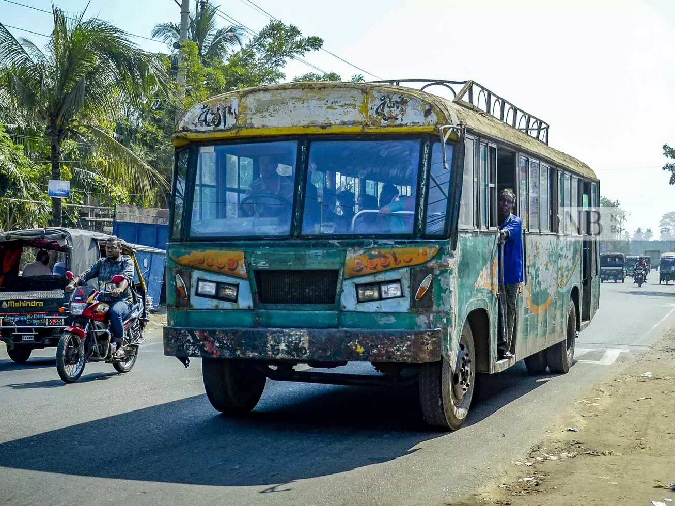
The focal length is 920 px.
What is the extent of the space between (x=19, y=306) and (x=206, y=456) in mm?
7459

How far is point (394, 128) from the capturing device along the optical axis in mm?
7437

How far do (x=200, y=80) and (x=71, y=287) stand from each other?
1725cm

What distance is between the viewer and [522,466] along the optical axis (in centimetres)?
671

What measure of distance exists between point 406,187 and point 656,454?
288cm

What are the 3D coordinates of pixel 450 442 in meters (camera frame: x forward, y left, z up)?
(7.50, -0.92, -1.54)

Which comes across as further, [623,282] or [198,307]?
[623,282]

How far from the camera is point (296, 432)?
7860 millimetres

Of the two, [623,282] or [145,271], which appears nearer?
[145,271]

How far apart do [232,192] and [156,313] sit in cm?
1669

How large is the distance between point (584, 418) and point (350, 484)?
3.75 m

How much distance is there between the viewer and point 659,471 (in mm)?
6577

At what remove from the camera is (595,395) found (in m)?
10.6

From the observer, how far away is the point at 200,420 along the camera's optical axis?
8397mm

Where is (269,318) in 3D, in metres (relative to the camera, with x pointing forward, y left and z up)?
(7.51, 0.55, -0.53)

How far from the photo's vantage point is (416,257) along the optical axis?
719 cm

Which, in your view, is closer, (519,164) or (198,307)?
(198,307)

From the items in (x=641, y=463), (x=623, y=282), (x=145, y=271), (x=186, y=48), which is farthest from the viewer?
(x=623, y=282)

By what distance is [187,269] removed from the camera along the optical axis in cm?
782

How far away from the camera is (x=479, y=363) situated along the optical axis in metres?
8.56

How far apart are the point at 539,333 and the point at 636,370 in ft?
10.6

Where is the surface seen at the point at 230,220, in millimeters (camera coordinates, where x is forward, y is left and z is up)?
(7858, 908, 279)

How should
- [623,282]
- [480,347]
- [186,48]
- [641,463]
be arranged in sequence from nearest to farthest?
[641,463]
[480,347]
[186,48]
[623,282]
